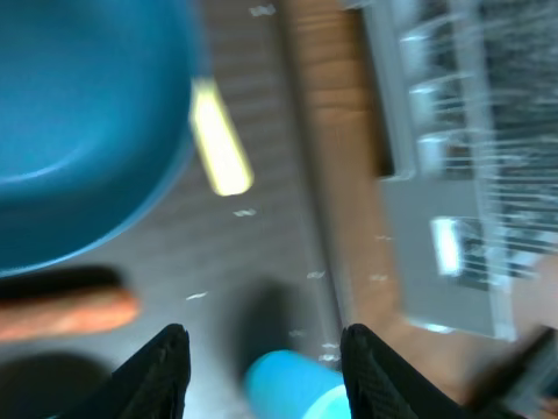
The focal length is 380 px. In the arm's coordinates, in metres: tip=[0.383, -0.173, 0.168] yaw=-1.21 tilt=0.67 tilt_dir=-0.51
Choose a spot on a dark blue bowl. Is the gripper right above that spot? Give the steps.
Dark blue bowl: at (40, 86)
Spot straight below the gripper: (122, 250)
Error right in the image ≈ -0.045 m
Error up in the image ≈ 0.096 m
Image right, in the arm's axes = (cos(yaw), sin(yaw)) = (cos(-1.21), sin(-1.21)) = (0.353, -0.936)
Image up, in the arm's axes = (-sin(yaw), cos(yaw)) = (0.936, 0.353)
Move = error right × image right + error up × image up = -0.045 × (0.353, -0.936) + 0.096 × (0.936, 0.353) = (0.074, 0.076) m
New position = tip + move = (0.383, -0.173) + (0.074, 0.076) = (0.457, -0.097) m
Length of the move = √(0.074² + 0.076²) = 0.106 m
Lined up (within 0.02 m)? 0.106 ≥ 0.02, so no
